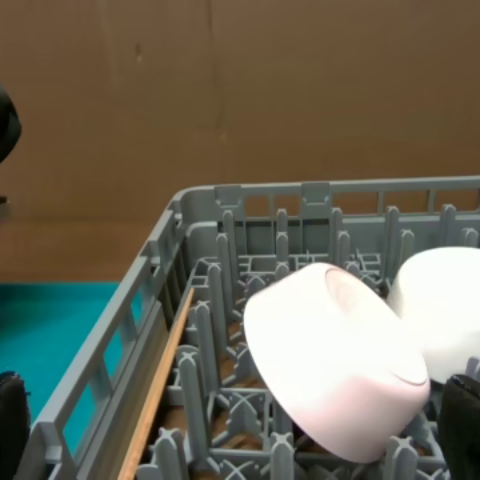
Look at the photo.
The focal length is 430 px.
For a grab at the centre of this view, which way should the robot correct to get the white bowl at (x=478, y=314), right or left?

right

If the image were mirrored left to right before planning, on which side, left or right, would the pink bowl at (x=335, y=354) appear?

left

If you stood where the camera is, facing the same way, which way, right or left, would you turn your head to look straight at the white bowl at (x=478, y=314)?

right

